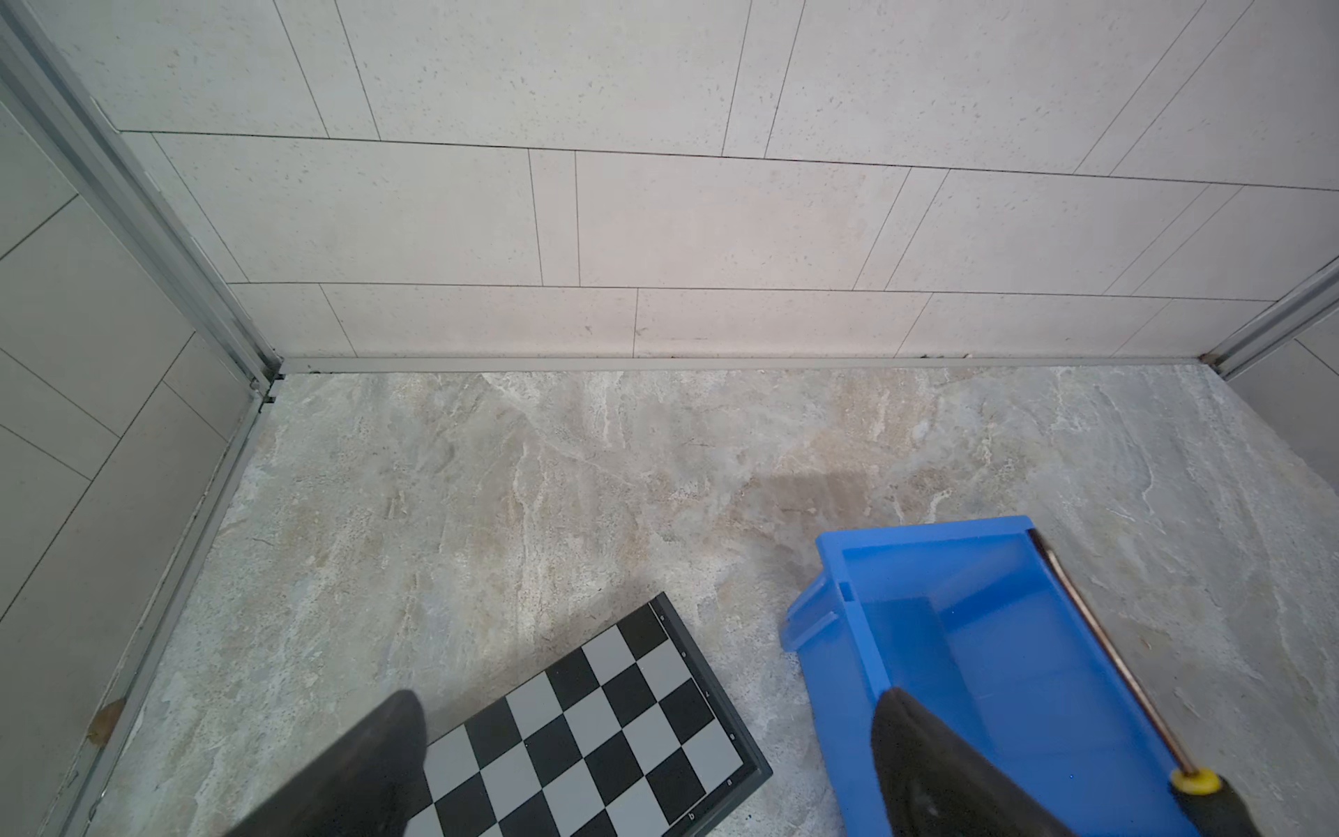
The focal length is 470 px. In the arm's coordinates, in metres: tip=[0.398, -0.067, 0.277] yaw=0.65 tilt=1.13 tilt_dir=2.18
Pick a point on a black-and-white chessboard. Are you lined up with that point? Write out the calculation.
Black-and-white chessboard: at (616, 745)
Where the gripper would land if lowered straight down: (623, 774)
Gap right in the image ≈ -0.006 m
Gap up in the image ≈ 0.014 m
Image right, in the arm's axes = (cos(yaw), sin(yaw)) = (cos(0.65), sin(0.65)) = (0.796, 0.605)
Image up, in the arm's axes = (-sin(yaw), cos(yaw)) = (-0.605, 0.796)
Move = gap right × image right + gap up × image up = -0.006 × (0.796, 0.605) + 0.014 × (-0.605, 0.796) = (-0.013, 0.008) m
Target = tip + move = (0.398, -0.067) + (-0.013, 0.008) = (0.385, -0.059) m
Distance to move = √((-0.013)² + 0.008²) = 0.015 m
Lined up (within 0.02 m)? 0.015 < 0.02, so yes
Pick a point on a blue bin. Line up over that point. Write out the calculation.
Blue bin: at (936, 612)
Where the gripper would land if lowered straight down: (623, 774)
Gap right in the image ≈ 0.251 m
Gap up in the image ≈ 0.106 m
Image right, in the arm's axes = (cos(yaw), sin(yaw)) = (cos(0.65), sin(0.65)) = (0.796, 0.605)
Image up, in the arm's axes = (-sin(yaw), cos(yaw)) = (-0.605, 0.796)
Move = gap right × image right + gap up × image up = 0.251 × (0.796, 0.605) + 0.106 × (-0.605, 0.796) = (0.136, 0.236) m
Target = tip + move = (0.398, -0.067) + (0.136, 0.236) = (0.534, 0.169) m
Distance to move = √(0.136² + 0.236²) = 0.272 m
Lined up before the move (within 0.02 m)? 0.272 ≥ 0.02, so no
